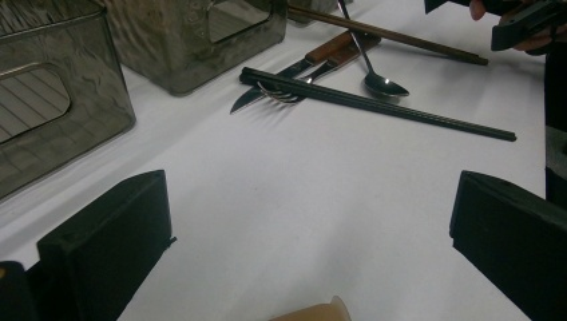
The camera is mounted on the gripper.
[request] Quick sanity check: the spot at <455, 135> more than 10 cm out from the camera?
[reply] Yes.
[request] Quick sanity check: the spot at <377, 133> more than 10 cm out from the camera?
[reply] Yes.
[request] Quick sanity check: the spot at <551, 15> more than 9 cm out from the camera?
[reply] Yes.
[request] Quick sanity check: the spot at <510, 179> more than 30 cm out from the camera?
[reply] No.
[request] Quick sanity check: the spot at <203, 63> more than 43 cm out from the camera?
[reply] No.
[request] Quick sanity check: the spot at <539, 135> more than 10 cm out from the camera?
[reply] Yes.
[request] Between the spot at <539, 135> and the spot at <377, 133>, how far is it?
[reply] 15.0 cm.
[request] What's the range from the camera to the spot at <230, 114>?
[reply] 22.0 cm.
